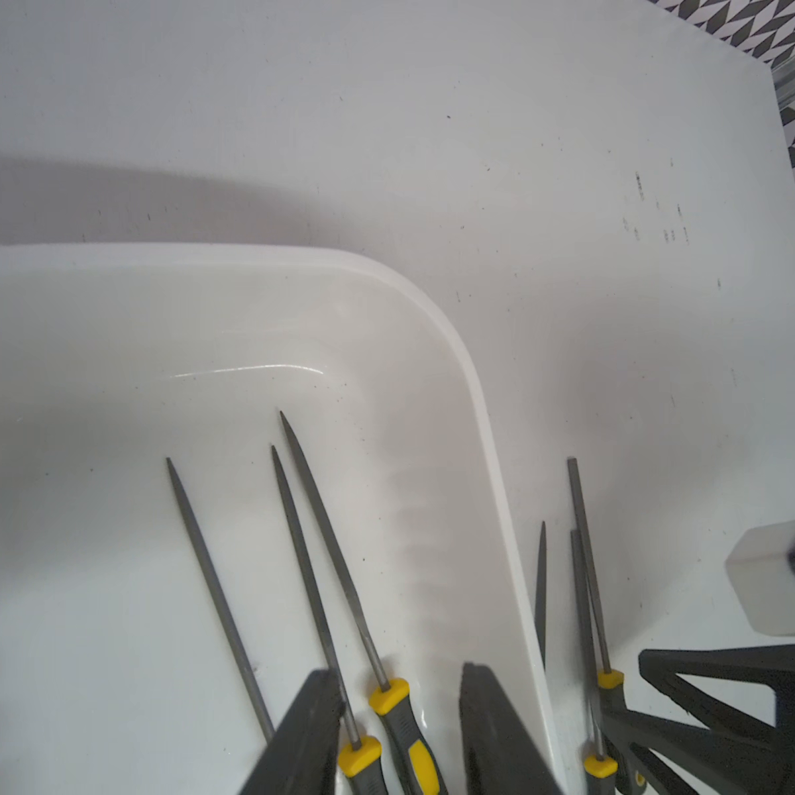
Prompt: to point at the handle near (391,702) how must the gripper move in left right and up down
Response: Right: 1.1 cm, down: 10.0 cm

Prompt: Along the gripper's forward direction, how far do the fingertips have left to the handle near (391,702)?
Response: 5.6 cm

